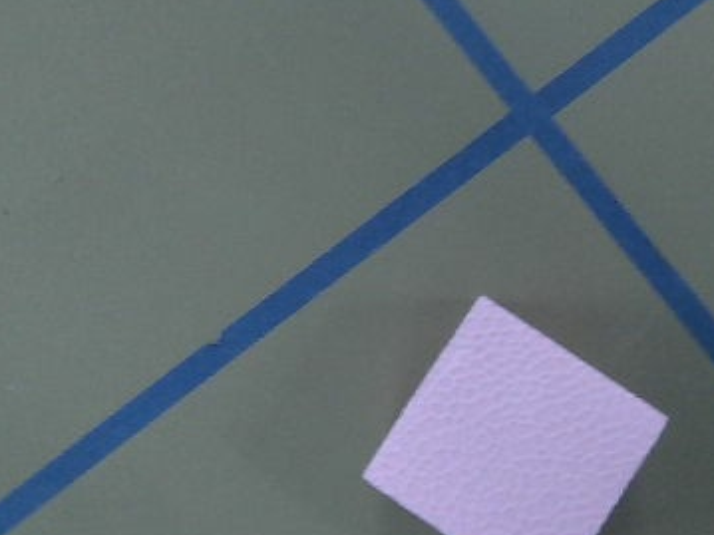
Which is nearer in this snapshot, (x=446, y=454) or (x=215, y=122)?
(x=446, y=454)

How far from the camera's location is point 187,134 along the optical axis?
319 mm

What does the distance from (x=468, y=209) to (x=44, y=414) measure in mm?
157

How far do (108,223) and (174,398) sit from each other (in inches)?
2.47

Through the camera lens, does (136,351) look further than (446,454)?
Yes

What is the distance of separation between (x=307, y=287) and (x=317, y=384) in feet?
0.11

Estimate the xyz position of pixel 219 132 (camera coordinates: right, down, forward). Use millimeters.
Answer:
(-46, -46, 318)

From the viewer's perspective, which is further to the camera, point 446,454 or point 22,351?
point 22,351

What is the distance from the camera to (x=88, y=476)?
31.9cm

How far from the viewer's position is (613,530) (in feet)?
0.98

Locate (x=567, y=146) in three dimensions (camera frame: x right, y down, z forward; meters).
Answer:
(0.071, -0.041, 0.304)

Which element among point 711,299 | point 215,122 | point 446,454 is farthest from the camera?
point 215,122

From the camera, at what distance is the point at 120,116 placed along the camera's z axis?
32.2 centimetres

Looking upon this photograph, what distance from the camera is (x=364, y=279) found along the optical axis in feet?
1.02

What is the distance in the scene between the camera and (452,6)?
0.31m

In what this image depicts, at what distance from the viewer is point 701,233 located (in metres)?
0.30

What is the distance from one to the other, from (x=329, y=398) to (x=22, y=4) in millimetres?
170

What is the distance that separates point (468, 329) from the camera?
243mm

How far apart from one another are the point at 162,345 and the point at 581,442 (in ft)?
0.49

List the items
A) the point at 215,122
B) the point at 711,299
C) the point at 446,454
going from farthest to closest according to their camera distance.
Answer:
the point at 215,122, the point at 711,299, the point at 446,454

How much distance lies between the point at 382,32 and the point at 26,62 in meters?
0.12

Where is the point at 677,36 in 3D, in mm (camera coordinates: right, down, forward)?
(108, -78, 301)

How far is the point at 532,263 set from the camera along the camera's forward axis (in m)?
0.30
